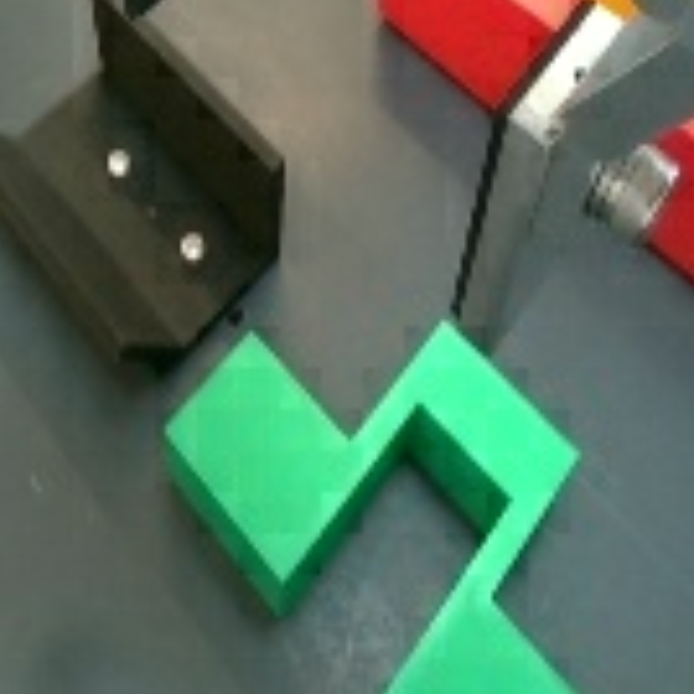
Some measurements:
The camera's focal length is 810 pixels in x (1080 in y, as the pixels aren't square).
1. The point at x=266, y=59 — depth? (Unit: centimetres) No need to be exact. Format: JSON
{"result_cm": 40}
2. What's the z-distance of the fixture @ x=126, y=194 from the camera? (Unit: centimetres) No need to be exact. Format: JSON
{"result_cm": 35}
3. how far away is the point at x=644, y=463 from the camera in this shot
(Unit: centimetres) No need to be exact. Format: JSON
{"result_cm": 33}
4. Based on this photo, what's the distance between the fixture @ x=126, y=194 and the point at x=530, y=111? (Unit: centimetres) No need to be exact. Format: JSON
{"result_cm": 27}
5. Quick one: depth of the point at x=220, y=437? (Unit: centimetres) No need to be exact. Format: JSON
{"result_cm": 29}
